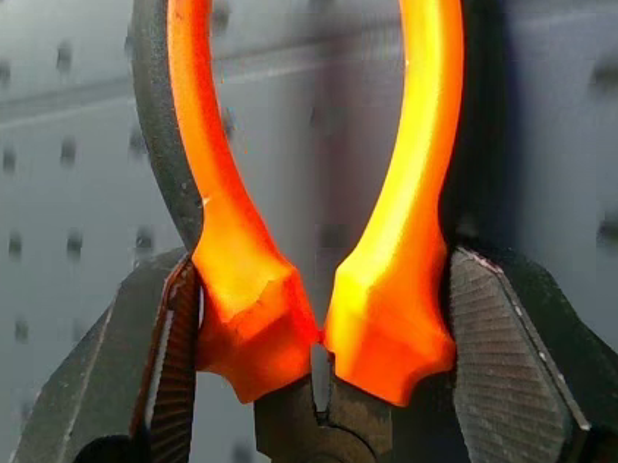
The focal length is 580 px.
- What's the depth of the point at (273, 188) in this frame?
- Around 0.126 meters.
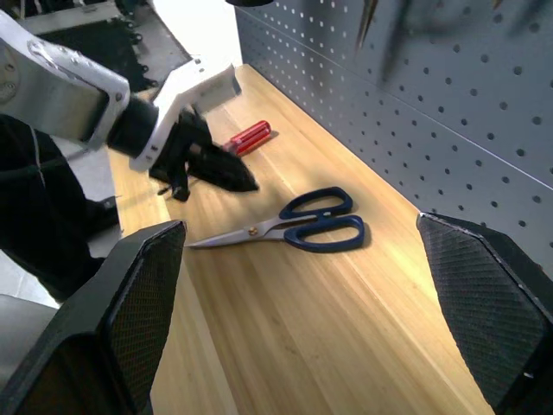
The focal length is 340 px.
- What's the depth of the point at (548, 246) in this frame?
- Around 0.251 meters.
